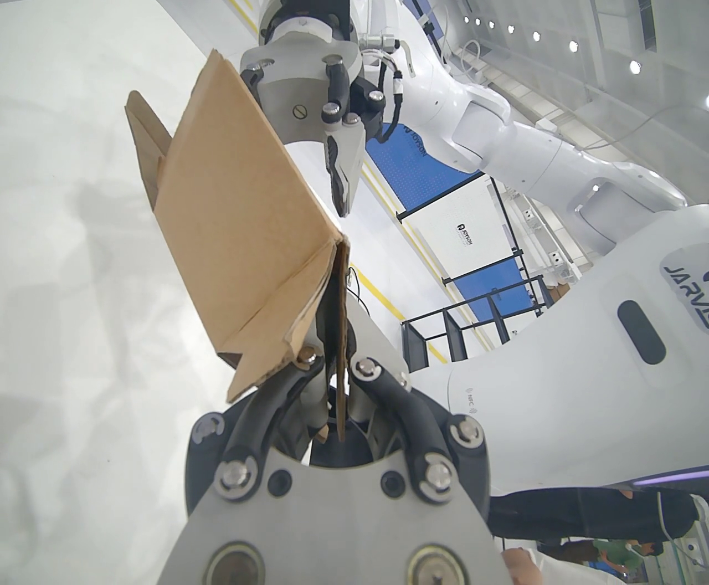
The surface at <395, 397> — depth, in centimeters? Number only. 7.9
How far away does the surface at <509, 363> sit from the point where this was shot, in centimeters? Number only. 38.5
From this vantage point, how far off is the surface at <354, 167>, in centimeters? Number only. 12.0
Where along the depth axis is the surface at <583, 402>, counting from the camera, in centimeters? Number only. 27.4
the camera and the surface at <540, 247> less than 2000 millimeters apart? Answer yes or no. no
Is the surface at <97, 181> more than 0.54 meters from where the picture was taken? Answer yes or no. no
